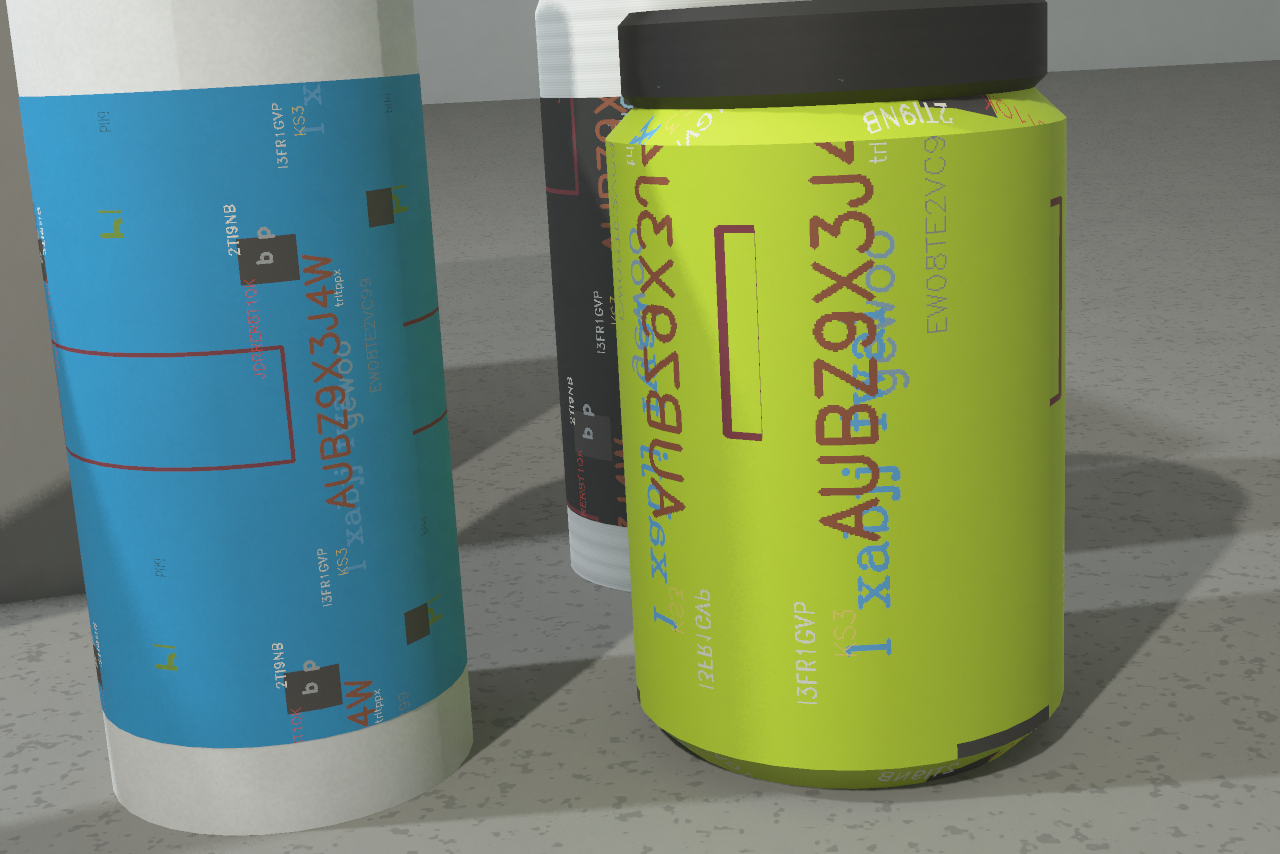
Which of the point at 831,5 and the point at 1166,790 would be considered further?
the point at 1166,790

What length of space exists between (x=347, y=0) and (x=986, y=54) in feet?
0.311

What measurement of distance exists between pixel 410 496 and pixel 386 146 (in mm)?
55

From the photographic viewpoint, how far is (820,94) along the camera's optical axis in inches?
9.52

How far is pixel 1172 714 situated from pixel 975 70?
0.396 feet

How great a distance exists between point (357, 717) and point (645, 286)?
8.2 cm

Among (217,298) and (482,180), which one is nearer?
(217,298)

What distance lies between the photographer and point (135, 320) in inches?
9.73

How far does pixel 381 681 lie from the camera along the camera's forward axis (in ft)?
0.875

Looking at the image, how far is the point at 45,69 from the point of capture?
0.245 m

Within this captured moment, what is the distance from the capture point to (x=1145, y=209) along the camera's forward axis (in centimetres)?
102.4

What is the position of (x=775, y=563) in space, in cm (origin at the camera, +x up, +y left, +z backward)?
(-2.1, -2.1, -25.7)

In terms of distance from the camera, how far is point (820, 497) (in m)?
0.253

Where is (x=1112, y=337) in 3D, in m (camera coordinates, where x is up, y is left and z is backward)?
(0.034, -0.178, -0.629)

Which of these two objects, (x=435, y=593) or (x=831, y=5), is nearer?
(x=831, y=5)

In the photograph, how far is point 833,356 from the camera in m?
0.247

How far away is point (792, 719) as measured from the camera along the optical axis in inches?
10.33
